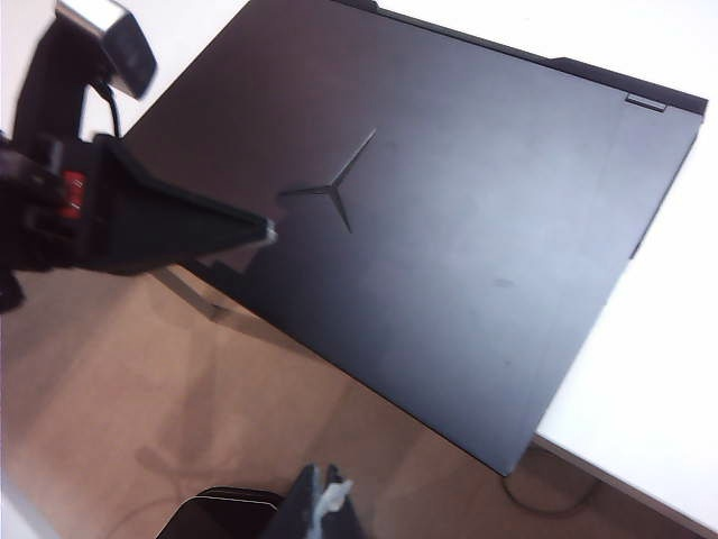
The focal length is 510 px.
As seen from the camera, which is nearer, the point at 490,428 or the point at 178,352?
the point at 490,428

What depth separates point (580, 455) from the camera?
263 millimetres

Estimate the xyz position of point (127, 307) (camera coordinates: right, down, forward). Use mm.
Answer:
(-586, 96, 1261)

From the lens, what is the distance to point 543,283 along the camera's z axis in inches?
10.87

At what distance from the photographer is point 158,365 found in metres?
1.173

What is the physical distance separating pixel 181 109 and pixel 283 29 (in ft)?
0.349

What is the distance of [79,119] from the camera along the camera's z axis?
0.230 m

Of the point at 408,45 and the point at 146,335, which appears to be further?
the point at 146,335

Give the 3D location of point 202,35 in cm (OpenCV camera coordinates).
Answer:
(-15.0, -21.3, 47.1)

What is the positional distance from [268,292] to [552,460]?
0.809 metres

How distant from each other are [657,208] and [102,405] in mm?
1203

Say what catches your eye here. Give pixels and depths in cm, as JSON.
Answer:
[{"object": "logo", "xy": [336, 191], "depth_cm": 34.0}, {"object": "whole lid", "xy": [448, 237], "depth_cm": 30.2}]

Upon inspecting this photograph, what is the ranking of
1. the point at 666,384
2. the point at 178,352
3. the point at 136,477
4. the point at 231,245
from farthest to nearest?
the point at 178,352, the point at 136,477, the point at 666,384, the point at 231,245

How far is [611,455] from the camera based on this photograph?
0.259m

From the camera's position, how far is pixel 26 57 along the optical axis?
0.511 metres

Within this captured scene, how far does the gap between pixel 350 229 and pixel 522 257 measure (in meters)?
0.106

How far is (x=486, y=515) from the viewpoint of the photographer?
35.95 inches

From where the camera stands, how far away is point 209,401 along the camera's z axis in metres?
1.109
